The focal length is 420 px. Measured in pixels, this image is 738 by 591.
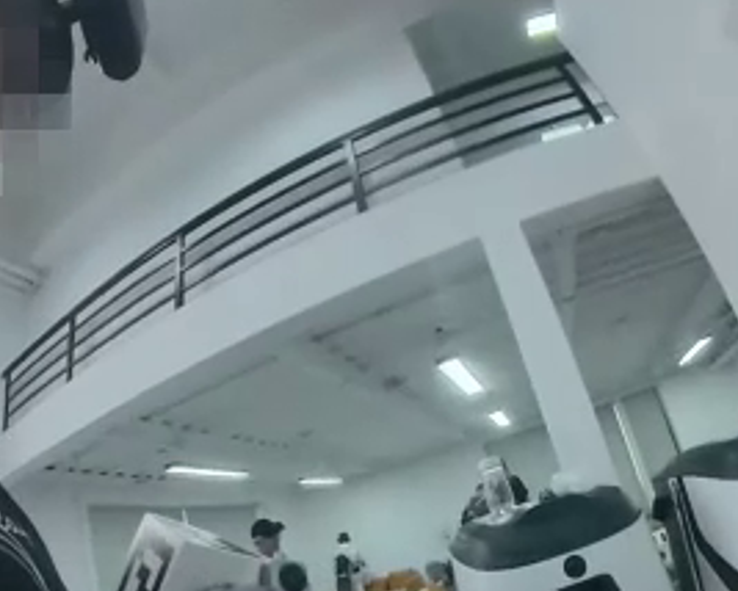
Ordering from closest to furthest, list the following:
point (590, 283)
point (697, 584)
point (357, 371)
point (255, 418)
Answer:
point (697, 584), point (590, 283), point (357, 371), point (255, 418)

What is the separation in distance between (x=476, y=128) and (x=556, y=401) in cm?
193.1

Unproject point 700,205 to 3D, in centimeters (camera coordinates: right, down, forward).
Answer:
(141.3, -48.2, 150.6)

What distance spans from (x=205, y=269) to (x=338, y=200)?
1.168m

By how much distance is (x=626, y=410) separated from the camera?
5193mm

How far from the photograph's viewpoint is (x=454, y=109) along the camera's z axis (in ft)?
9.480

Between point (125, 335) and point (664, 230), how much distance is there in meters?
4.357

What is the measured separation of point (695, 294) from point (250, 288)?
13.503 feet

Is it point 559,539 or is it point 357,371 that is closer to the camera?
point 559,539

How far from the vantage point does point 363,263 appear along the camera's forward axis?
2.340 meters

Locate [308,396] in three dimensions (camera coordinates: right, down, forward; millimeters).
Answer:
(-609, 954, 4023)

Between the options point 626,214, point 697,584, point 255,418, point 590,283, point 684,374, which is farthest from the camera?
point 684,374

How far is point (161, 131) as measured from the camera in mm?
4250

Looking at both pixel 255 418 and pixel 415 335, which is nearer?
pixel 415 335

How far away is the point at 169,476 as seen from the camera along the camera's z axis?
16.236ft

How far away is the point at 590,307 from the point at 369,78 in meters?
2.738

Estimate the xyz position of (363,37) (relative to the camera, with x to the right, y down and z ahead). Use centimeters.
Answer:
(-12.9, -231.9, 369.1)

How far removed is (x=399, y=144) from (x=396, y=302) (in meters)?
1.086

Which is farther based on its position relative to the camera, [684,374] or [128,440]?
[684,374]

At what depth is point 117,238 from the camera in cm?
404.7

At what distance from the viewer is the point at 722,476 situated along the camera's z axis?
0.705 m

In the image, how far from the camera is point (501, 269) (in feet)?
6.530

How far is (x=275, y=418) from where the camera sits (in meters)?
4.364
